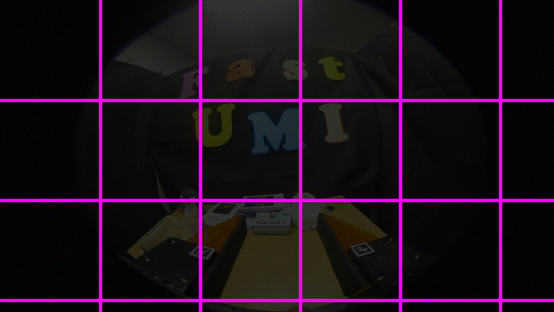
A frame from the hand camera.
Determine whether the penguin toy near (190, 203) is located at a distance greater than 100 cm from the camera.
no
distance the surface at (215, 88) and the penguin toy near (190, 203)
Just about 93.0 cm.
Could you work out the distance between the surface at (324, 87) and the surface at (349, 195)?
It comes to 91.9 cm.
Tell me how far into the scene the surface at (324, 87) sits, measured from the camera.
The surface at (324, 87) sits about 86.8 cm away.
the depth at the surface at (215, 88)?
86.7 cm, roughly.
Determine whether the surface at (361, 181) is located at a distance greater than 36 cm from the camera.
yes
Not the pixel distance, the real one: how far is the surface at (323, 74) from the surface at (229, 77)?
~71.7 cm
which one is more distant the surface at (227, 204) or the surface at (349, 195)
The surface at (349, 195) is the more distant one.
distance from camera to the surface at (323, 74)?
I'd say 85.0 cm.
